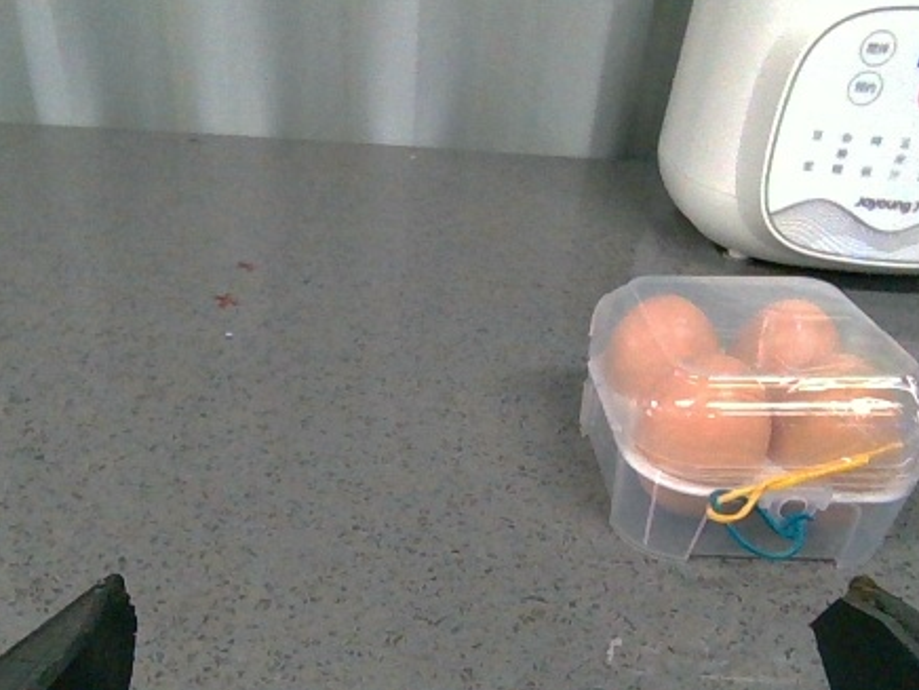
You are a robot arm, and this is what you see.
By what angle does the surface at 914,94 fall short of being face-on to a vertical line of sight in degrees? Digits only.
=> 90
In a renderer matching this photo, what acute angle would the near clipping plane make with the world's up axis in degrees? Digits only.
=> 25
